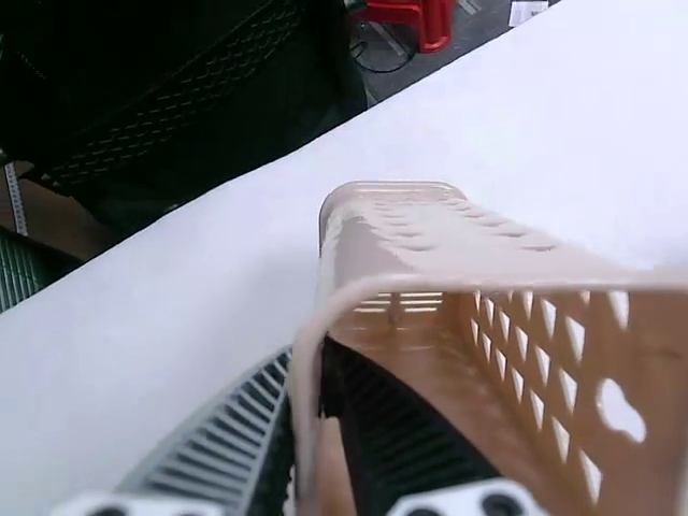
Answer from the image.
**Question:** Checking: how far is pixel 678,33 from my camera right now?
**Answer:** 33.4 centimeters.

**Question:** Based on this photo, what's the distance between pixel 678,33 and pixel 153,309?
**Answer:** 41.0 centimeters.

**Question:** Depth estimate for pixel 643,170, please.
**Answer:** 30.2 centimeters.

